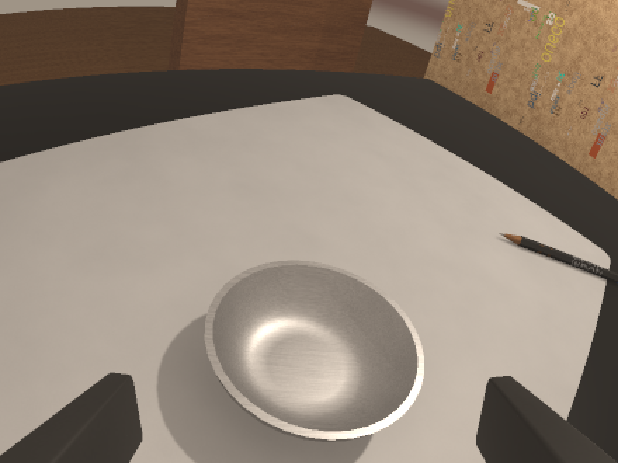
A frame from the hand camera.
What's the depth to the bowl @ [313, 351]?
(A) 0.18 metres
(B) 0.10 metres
(A) 0.18 metres
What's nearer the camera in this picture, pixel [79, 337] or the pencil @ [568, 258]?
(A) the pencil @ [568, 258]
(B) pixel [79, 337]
(B) pixel [79, 337]
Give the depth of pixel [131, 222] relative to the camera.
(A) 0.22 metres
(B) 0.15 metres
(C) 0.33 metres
(A) 0.22 metres
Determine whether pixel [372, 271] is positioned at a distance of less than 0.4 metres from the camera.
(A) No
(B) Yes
(B) Yes
